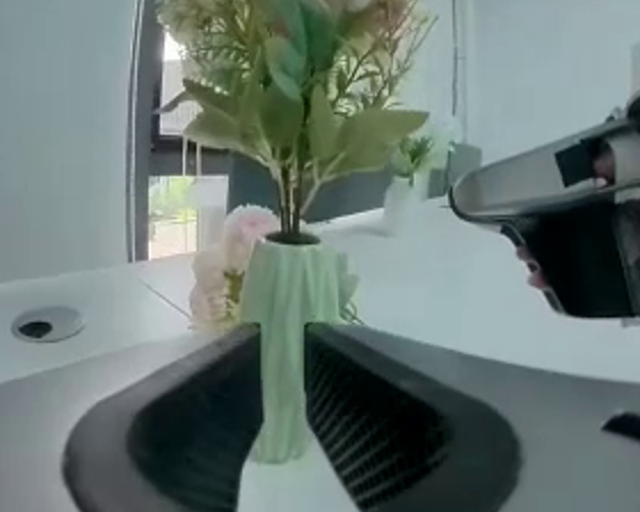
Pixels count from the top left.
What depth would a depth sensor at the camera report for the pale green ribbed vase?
About 15.7 cm from the camera.
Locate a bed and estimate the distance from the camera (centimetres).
I can't spot any bed.
